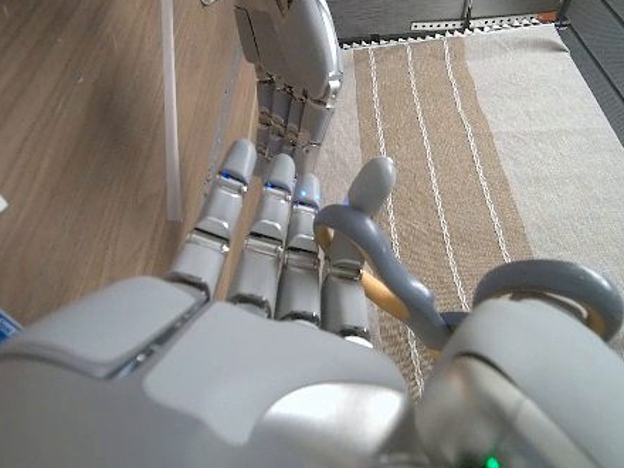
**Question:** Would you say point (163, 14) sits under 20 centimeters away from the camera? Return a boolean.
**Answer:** false

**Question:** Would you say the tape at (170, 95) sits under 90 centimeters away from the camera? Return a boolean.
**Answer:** true

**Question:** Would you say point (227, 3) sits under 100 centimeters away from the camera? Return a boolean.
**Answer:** true

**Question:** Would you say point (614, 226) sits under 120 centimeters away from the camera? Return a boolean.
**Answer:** true

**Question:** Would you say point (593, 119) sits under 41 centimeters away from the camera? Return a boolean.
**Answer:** false

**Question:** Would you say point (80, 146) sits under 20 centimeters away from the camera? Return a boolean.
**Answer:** false

